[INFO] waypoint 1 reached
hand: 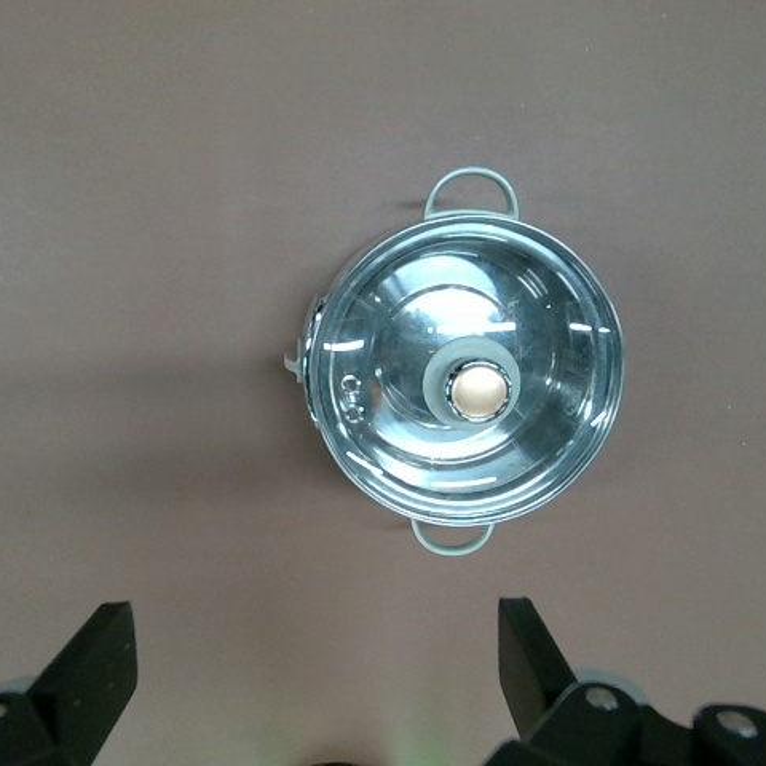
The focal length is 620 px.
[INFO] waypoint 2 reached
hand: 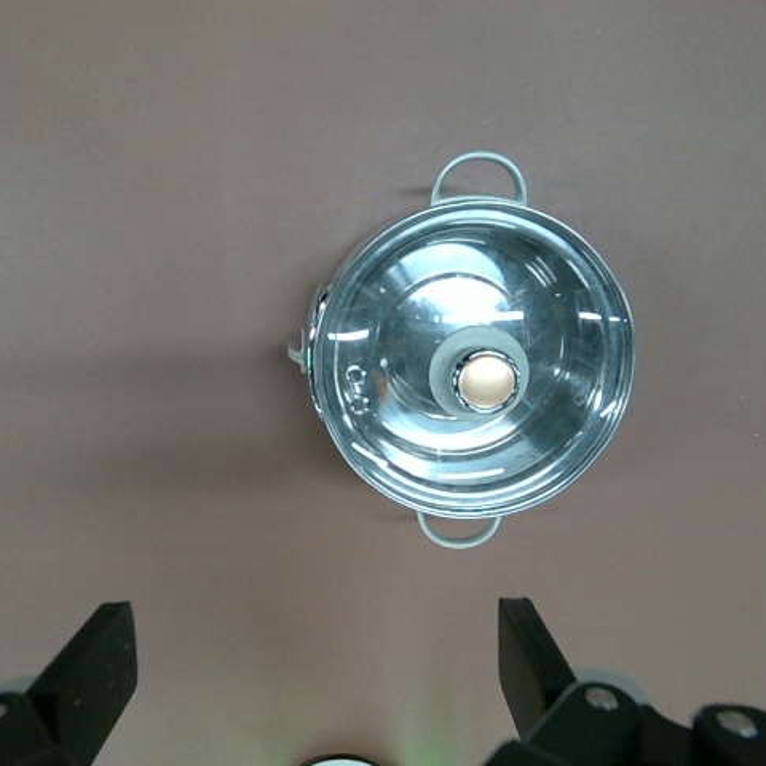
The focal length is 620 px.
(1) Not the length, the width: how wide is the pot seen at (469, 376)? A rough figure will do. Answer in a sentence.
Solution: The pot seen at (469, 376) is roughly 24 cm across.
